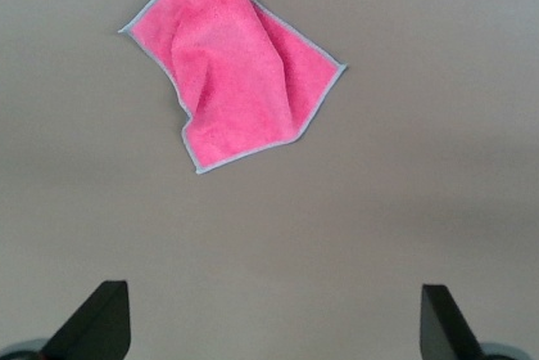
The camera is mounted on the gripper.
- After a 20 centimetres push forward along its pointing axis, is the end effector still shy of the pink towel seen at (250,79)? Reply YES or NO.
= YES
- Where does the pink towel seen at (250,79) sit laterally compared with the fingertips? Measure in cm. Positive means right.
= -5.6
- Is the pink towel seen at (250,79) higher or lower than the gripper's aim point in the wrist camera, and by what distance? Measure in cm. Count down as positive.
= -5.2
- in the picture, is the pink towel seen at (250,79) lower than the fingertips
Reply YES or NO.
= NO
